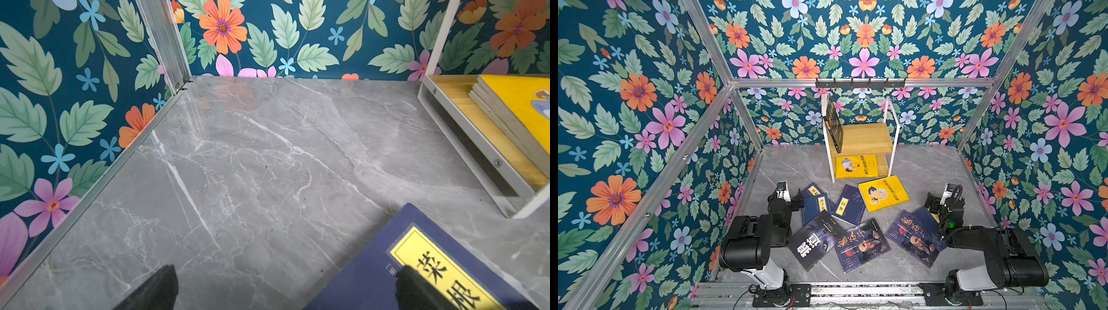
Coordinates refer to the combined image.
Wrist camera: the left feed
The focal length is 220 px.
how much sideways and how much vertical for the gripper to target the navy book at pixel (361, 295)
1. 5.2 cm left, 6.2 cm up
2. 5.2 cm right, 6.2 cm up
3. 5.2 cm right, 6.2 cm down
4. 5.2 cm left, 6.2 cm down
Answer:
3. 5.2 cm right, 6.2 cm down
The navy book at pixel (361, 295) — depth?
1. 15.2 cm
2. 9.0 cm
3. 25.7 cm
4. 5.3 cm
Answer:
1. 15.2 cm
